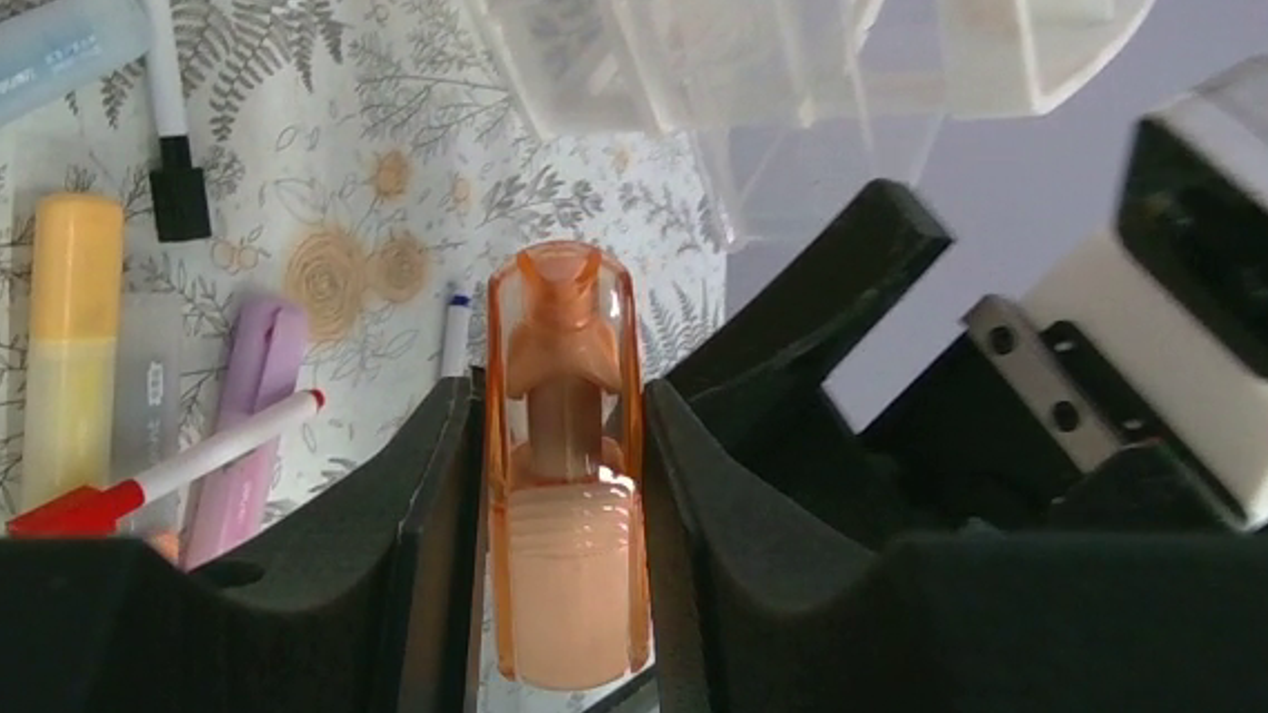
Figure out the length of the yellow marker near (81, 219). 8.3cm
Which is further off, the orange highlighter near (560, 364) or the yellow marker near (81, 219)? the yellow marker
